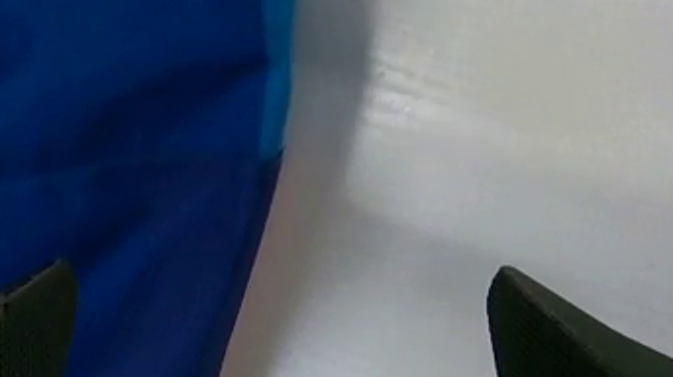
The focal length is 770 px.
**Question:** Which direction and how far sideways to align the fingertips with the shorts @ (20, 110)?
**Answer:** 74 millimeters left

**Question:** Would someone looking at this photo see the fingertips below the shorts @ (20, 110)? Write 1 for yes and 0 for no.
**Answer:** 1

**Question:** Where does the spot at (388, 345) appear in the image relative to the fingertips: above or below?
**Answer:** below

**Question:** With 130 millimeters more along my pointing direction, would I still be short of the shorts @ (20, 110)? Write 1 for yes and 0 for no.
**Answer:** 0

